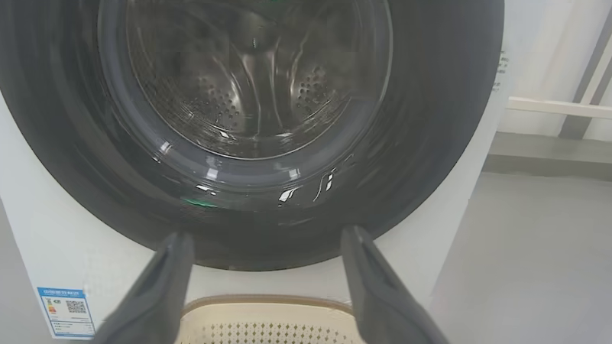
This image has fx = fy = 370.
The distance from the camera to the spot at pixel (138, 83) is 41.6 centimeters.
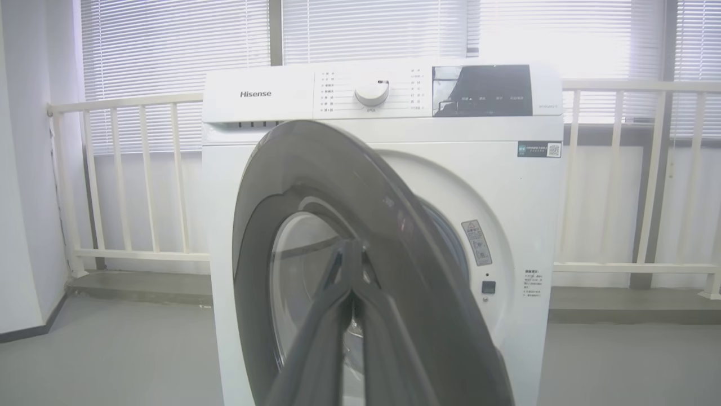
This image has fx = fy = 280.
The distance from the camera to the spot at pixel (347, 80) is 44.7 centimeters.
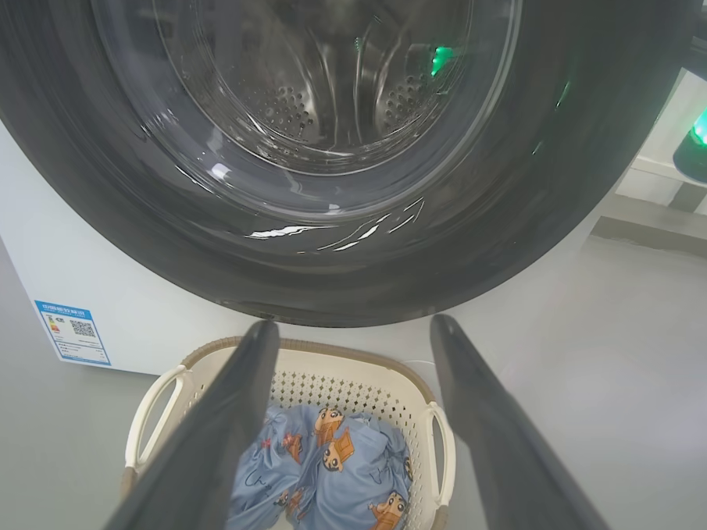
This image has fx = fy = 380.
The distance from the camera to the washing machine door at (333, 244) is 35.9 centimeters.
